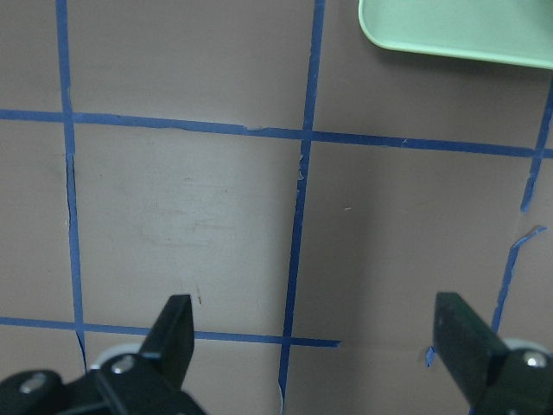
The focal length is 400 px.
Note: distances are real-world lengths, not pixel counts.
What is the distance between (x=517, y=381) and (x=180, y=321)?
3.67 inches

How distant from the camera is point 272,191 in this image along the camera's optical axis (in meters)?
0.42

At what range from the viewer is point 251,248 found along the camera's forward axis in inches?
17.23

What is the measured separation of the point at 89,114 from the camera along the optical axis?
400 mm

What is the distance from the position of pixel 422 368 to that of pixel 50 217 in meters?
0.45

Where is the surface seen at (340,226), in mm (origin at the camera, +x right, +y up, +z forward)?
(61, -22, 433)

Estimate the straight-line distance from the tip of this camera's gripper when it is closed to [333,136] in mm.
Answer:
274

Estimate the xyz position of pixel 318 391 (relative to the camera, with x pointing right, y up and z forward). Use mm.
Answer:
(42, -224, 489)

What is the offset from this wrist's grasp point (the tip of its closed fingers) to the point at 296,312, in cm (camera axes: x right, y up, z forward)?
(0.3, -8.2, 30.1)

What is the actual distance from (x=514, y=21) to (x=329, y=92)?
185 mm

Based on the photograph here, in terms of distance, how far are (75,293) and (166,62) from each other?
273mm

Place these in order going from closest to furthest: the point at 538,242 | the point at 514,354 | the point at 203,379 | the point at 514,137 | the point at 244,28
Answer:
the point at 514,354 < the point at 244,28 < the point at 514,137 < the point at 538,242 < the point at 203,379

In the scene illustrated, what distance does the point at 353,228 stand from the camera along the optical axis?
0.43 meters

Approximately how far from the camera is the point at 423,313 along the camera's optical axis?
46.2 cm

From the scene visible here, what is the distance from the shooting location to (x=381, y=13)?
1.241 ft

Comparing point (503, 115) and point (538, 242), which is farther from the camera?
point (538, 242)

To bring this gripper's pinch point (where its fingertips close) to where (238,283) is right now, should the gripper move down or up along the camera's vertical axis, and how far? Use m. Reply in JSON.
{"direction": "down", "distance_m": 0.047}

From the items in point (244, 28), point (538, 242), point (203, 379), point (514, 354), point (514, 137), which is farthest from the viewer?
point (203, 379)

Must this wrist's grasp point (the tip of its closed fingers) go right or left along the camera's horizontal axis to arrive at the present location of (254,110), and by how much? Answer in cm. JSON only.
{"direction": "left", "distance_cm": 4.0}

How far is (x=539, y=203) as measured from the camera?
429 millimetres

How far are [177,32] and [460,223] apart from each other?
347mm

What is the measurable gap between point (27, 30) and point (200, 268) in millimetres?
286

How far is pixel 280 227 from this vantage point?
1.418ft

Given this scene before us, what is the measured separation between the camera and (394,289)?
0.45m

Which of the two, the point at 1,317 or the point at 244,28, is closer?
the point at 244,28

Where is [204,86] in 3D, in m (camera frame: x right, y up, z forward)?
(-0.077, 0.116, 0.394)

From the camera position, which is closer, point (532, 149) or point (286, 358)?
point (532, 149)
